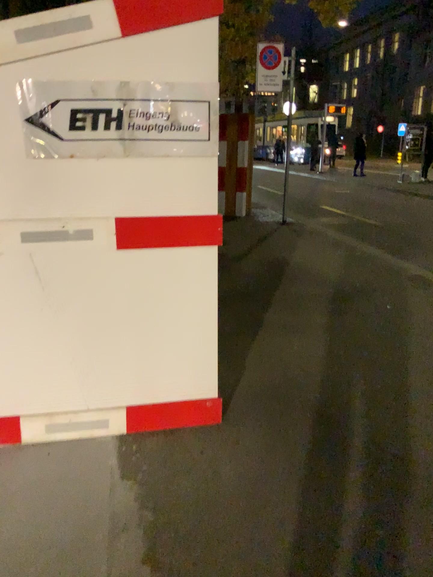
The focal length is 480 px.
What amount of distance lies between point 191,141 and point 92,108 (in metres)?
0.44

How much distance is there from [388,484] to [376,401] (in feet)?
2.38

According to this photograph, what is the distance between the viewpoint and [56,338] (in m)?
2.23

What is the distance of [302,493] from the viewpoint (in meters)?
2.03

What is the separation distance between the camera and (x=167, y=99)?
6.67 ft

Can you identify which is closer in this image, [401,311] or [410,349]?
[410,349]

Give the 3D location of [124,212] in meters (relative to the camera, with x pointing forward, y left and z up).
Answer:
(2.15, 0.41, 0.32)

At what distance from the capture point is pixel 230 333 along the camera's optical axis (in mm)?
3691

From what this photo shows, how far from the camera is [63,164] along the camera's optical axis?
2021mm

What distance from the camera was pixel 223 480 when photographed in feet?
6.86

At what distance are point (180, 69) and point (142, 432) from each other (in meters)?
1.73

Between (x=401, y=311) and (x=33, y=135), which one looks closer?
(x=33, y=135)

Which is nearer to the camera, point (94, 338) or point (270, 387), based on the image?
point (94, 338)

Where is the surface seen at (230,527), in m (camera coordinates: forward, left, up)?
(1.83, -0.06, -0.94)

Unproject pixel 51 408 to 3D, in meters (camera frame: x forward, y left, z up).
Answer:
(2.35, 0.81, -0.62)

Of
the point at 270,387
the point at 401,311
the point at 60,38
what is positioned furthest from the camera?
the point at 401,311

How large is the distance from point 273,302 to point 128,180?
2542mm

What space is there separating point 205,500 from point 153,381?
664 millimetres

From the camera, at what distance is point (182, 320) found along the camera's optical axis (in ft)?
7.68

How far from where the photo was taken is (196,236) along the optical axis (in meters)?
2.24

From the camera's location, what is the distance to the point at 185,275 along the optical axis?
2277mm

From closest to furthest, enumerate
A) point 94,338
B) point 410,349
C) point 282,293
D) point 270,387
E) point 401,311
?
point 94,338
point 270,387
point 410,349
point 401,311
point 282,293

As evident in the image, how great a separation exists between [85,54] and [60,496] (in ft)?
5.96
